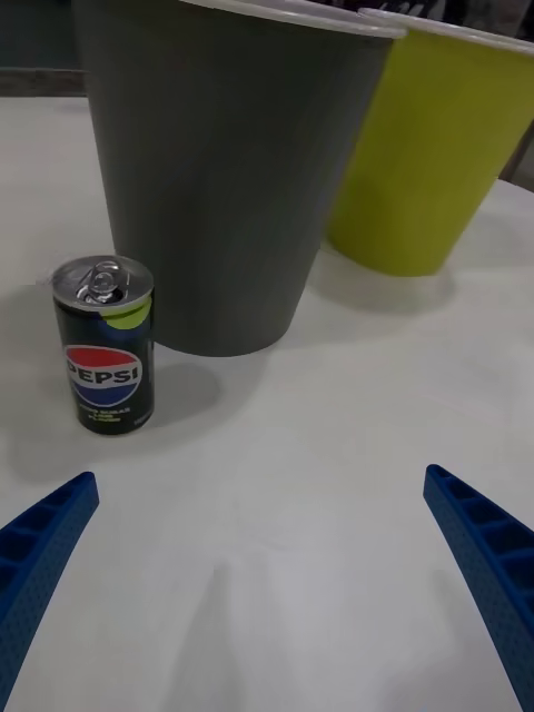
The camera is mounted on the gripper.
(1) What's the camera's distance to the spot at pixel (101, 508)?
Solution: Roughly 24.3cm.
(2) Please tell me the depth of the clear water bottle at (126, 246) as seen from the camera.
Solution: Not in frame.
(3) Find the green bin and give the pixel.
Solution: (429, 156)
(4) Between the spot at pixel (502, 61) and the spot at pixel (100, 253), which is further from where the shot was taken?
Solution: The spot at pixel (100, 253).
(5) From where this photo was taken, how far away is the gray bin at (233, 167)?
Solution: Roughly 24.4cm.
